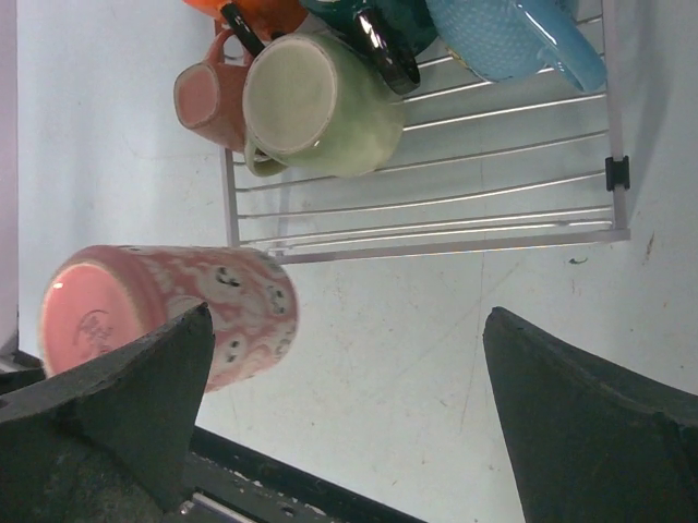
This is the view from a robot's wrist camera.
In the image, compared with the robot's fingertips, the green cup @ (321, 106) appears higher.
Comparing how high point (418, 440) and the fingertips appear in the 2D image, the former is lower.
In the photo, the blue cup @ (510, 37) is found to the right of the gripper.
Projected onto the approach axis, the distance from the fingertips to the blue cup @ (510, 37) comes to 6.7 inches.
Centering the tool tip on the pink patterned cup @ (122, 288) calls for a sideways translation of 4.0 inches left.
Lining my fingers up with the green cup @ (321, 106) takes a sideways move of 0.7 inches left.
